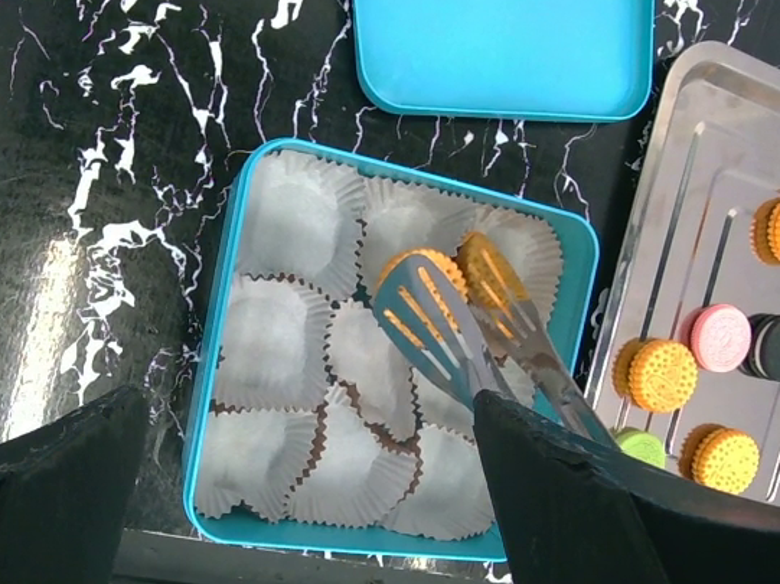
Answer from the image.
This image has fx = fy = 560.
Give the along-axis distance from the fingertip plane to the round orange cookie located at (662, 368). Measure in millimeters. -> 132
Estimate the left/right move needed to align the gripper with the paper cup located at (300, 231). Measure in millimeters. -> left by 10
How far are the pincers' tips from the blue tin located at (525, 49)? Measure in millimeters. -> 278
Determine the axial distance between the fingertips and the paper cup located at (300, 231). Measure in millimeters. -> 147
